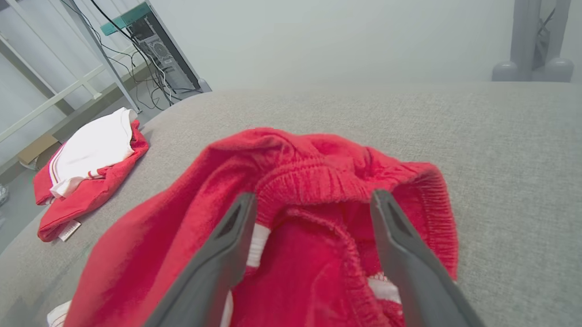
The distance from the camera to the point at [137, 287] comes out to 12.7 cm.
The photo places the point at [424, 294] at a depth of 6.2 cm.
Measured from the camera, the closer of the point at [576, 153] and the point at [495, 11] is the point at [576, 153].
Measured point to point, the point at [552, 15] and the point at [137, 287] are 59.6 cm apart.
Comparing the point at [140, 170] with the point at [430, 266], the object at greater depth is the point at [140, 170].
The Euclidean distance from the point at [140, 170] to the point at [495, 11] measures 57.9 cm.
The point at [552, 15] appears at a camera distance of 39.1 cm.
